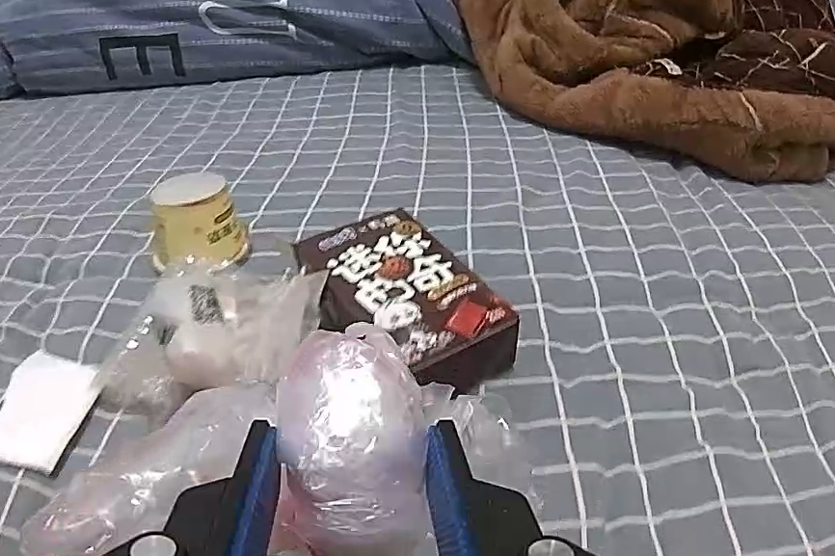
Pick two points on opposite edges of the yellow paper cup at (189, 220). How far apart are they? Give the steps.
Actual size ≈ 7.2 cm
Opposite edges: (153, 223), (239, 218)
Apparent size = √((239 - 153)² + (223 - 218)²) = 86 px
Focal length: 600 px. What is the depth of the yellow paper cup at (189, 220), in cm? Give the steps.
Distance = focal length × actual size / apparent size = 600 × 7.2 / 86 = 50.2 cm
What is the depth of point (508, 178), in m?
0.599
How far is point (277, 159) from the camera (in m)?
0.680
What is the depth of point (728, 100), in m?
0.543
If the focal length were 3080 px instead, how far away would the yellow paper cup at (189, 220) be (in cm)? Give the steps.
Distance = focal length × actual size / apparent size = 3080 × 7.2 / 86 = 257.9 cm
